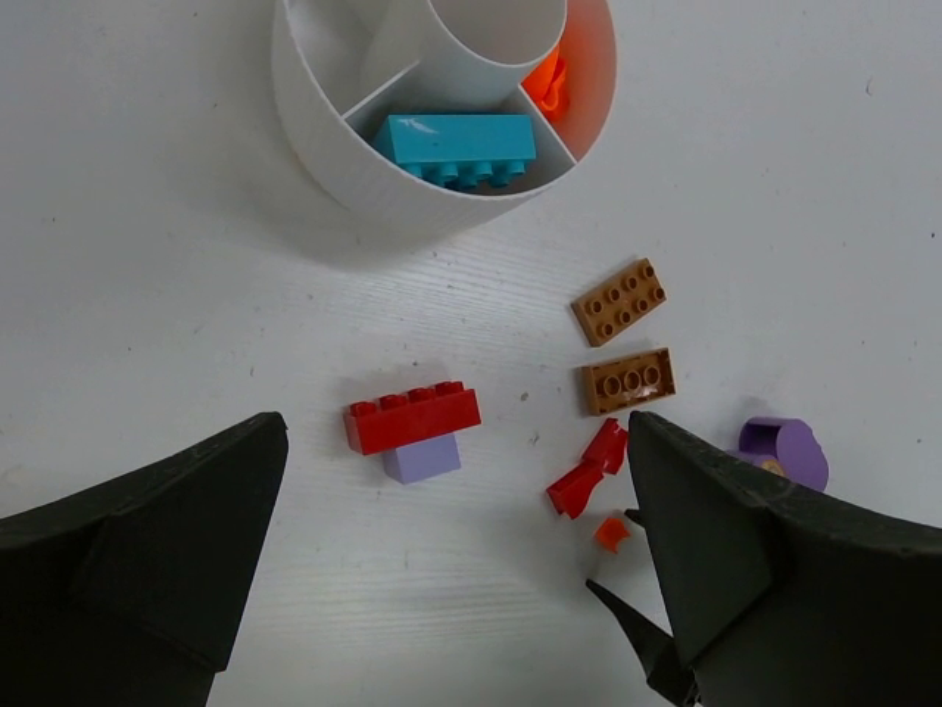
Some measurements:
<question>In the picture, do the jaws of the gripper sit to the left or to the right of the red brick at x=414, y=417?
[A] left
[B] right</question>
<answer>[B]</answer>
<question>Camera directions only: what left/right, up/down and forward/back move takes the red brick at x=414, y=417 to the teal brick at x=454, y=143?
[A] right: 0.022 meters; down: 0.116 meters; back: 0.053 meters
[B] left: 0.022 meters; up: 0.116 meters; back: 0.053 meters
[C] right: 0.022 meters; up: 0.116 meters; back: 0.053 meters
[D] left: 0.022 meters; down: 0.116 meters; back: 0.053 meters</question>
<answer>[C]</answer>
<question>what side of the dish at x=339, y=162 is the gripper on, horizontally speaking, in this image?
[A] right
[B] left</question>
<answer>[A]</answer>
